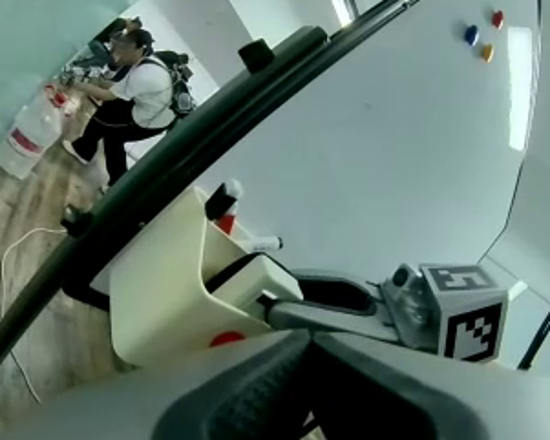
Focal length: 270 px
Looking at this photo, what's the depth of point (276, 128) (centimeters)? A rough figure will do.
I'd estimate 24 centimeters.
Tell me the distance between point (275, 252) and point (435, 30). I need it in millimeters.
Looks like 336 millimeters.
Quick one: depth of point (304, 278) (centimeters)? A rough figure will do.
Depth: 25 centimeters.
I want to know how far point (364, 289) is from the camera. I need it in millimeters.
Looks like 247 millimeters.
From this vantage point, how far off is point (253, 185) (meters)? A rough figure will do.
It's 0.26 meters away.
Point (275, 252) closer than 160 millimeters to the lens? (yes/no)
No.
